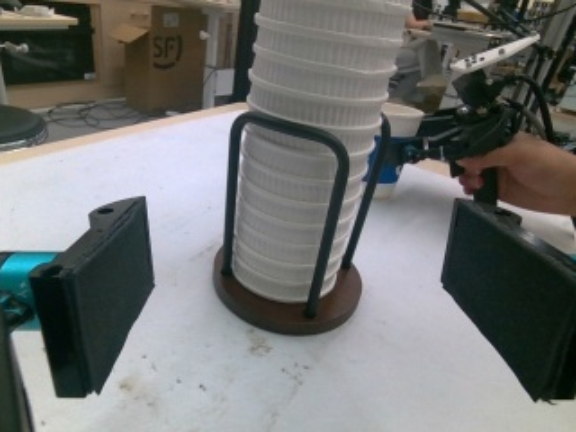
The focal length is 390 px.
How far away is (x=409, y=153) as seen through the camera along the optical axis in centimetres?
40.2

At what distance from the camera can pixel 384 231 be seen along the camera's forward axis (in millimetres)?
381

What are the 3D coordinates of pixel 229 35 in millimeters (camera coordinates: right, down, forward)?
(-354, -1086, 2319)

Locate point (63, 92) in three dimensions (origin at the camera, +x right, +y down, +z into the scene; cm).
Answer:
(-143.9, -79.1, 240.4)

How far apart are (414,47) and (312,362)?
3.131m

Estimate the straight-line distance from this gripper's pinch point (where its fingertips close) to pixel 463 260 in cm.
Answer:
4.4

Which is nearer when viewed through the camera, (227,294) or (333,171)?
(333,171)

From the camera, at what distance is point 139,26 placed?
2.453 meters

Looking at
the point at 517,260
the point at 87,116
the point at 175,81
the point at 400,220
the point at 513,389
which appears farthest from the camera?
the point at 175,81

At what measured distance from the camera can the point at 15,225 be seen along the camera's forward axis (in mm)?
292

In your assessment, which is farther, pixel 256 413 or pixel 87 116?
pixel 87 116

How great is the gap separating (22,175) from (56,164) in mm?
37

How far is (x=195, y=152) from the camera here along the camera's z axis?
1.568 ft

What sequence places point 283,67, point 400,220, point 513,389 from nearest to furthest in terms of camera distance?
point 283,67 → point 513,389 → point 400,220

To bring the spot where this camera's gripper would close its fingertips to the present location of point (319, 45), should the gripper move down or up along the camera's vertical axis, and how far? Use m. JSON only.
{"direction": "up", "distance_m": 0.085}

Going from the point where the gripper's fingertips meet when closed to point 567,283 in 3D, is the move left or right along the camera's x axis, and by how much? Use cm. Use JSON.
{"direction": "right", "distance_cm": 4.4}

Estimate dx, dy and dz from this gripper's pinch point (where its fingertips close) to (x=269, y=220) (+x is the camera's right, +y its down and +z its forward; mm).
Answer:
(-14, -5, 114)

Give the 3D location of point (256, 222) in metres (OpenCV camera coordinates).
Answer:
(-0.019, 0.004, 0.233)

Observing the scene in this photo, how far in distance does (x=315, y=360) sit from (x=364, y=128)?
135 mm

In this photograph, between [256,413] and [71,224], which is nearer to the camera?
[256,413]

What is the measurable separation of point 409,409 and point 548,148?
0.298m

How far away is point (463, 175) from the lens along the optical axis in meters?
0.431

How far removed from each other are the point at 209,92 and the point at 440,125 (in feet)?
6.773

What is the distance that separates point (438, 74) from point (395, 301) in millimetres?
2982

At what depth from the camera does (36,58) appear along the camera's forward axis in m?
2.221

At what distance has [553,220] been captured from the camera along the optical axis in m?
0.473

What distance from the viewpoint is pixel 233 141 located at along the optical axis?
221 mm
